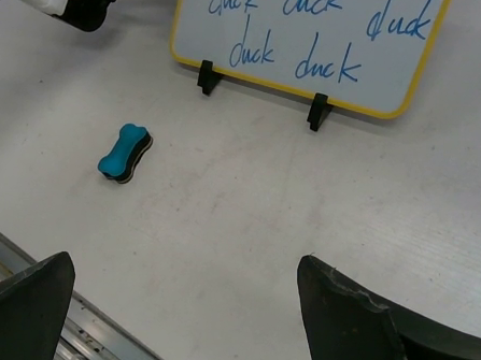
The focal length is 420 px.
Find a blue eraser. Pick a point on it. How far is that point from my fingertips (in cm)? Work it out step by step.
Where the fingertips would meet: at (184, 262), depth ≈ 14.9 cm
Blue eraser: at (117, 166), depth ≈ 49.0 cm
Ahead = object depth - fingertip depth = 49.0 - 14.9 = 34.1 cm
Right of the fingertips ≈ -9.2 cm
Down from the fingertips ≈ -7.5 cm
Total distance = √(ahead² + right² + down²) = √(34.1² + (-9.2)² + (-7.5)²) = 36.1 cm
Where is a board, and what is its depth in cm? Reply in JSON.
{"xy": [342, 26], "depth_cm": 42.0}
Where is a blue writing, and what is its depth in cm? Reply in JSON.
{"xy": [296, 2], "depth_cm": 44.1}
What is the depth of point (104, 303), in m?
0.441
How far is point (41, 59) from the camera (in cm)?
65.7
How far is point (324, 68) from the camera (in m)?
0.436
